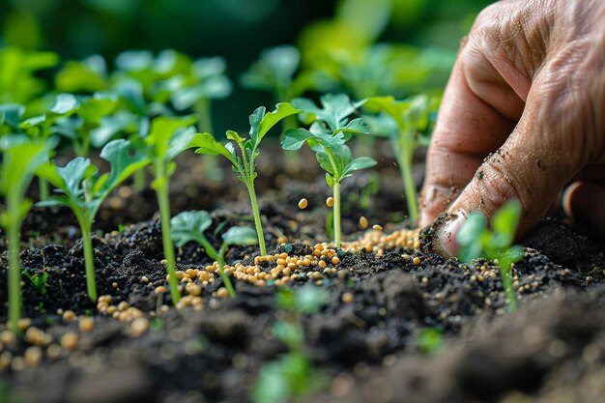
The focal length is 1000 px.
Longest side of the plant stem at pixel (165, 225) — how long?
Approx. 0.045 m.
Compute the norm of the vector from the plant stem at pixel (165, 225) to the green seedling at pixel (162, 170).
Approx. 0.017 m.
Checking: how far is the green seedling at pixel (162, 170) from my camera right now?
Approx. 0.309 m.
